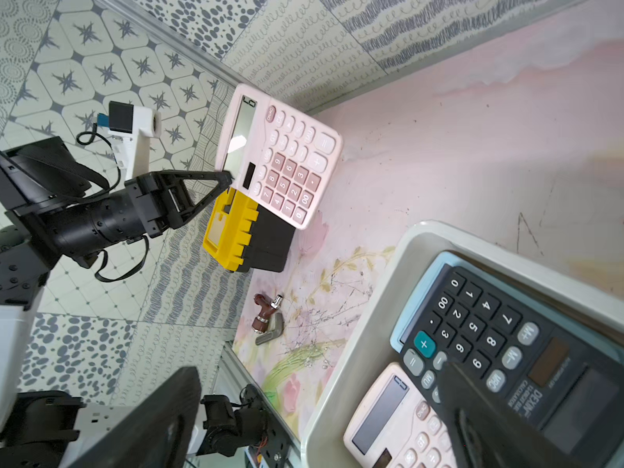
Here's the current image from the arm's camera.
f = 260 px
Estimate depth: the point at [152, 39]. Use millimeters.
660 mm.

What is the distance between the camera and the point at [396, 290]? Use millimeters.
Estimated at 281 mm.

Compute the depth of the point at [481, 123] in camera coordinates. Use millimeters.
Depth: 382 mm.

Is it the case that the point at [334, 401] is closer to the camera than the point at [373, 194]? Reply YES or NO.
YES

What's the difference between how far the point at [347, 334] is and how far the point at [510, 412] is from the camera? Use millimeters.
Just about 412 mm.

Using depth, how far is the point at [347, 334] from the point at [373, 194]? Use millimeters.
Just about 254 mm.

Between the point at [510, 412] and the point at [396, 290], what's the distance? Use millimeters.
It comes to 216 mm.

